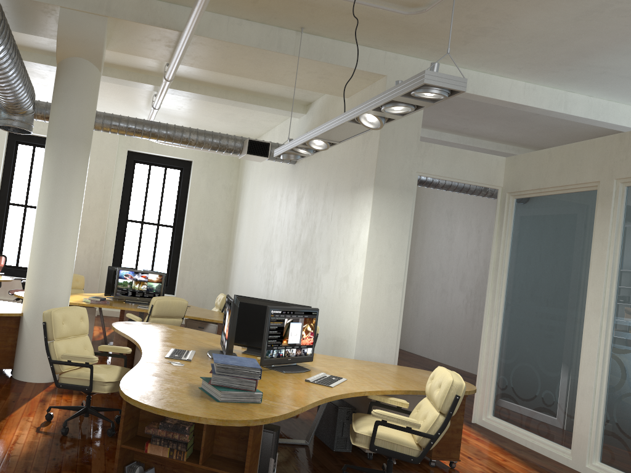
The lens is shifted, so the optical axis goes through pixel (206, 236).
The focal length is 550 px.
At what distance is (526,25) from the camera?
565 centimetres

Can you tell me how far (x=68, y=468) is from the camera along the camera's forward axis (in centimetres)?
391

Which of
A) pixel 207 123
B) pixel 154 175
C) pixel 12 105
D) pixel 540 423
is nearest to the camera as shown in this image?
pixel 540 423

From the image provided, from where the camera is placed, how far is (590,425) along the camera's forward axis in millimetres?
5389

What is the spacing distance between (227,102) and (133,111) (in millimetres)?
2777

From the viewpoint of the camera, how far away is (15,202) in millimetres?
18609

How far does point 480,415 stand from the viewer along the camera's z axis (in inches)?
270

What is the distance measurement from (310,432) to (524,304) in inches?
129

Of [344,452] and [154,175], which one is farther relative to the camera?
[154,175]

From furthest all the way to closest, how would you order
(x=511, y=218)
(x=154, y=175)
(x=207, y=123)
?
(x=154, y=175)
(x=207, y=123)
(x=511, y=218)

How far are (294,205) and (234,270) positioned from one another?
3.65 metres

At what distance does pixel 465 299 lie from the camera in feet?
38.5

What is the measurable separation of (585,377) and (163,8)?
19.4 ft

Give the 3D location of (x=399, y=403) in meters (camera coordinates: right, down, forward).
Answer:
(1.58, 1.37, 4.48)

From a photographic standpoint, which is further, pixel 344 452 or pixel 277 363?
pixel 344 452

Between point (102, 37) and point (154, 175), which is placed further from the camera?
point (154, 175)

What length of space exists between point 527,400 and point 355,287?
2.27m

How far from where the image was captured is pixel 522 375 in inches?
251

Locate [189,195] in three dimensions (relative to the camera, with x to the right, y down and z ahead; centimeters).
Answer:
(-41, -99, 1322)

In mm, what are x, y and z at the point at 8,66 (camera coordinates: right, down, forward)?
(-2156, -1855, 5949)

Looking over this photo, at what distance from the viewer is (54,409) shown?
522 centimetres

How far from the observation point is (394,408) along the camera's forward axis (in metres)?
4.51

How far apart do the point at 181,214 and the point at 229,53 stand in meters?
6.98
